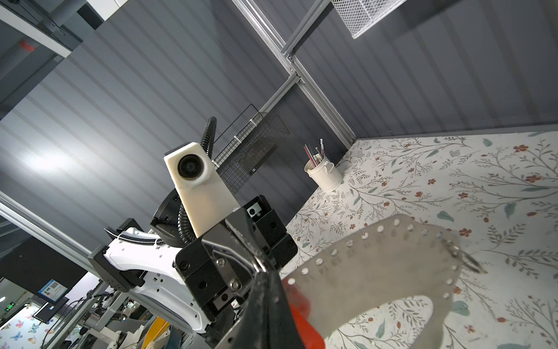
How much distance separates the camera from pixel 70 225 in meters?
0.668

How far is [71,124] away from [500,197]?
111.8 cm

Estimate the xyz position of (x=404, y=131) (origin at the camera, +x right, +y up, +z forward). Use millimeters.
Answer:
(466, 123, 668)

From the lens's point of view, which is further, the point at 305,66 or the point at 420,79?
the point at 305,66

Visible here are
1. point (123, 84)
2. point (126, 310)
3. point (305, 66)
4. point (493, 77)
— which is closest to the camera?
point (493, 77)

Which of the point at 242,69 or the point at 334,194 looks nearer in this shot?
the point at 334,194

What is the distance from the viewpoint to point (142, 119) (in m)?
0.696

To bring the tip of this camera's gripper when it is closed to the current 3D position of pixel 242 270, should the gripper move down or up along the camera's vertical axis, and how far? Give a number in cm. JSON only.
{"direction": "down", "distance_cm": 2.4}

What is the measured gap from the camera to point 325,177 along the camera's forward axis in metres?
0.717

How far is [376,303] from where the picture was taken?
0.116m

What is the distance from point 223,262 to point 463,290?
38.3cm

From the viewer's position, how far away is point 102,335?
3.458 feet

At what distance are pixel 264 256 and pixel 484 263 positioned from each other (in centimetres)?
40.0

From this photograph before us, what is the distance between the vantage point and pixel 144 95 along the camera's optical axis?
2.265 ft

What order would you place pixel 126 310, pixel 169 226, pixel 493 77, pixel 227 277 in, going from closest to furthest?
1. pixel 227 277
2. pixel 169 226
3. pixel 493 77
4. pixel 126 310

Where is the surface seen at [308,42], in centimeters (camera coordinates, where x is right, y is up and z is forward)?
(14.1, 42.3, 69.0)

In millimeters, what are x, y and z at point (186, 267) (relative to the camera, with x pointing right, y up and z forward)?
(-69, -77, 165)

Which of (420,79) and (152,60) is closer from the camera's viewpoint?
(420,79)

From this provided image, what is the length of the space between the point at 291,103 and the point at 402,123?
0.418 m

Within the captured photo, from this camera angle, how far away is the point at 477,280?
30.0cm

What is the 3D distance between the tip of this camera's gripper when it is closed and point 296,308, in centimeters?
2.6

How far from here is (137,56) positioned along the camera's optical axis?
67.4cm

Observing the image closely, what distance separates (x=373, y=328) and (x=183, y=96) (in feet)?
2.682

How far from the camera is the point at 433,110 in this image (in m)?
0.539

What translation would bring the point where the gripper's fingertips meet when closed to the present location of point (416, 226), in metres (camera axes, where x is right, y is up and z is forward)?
(0.088, 0.019, 0.021)

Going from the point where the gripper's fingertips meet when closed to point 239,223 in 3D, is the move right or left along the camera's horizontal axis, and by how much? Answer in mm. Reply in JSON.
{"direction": "left", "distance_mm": 23}

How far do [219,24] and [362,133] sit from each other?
70.6 centimetres
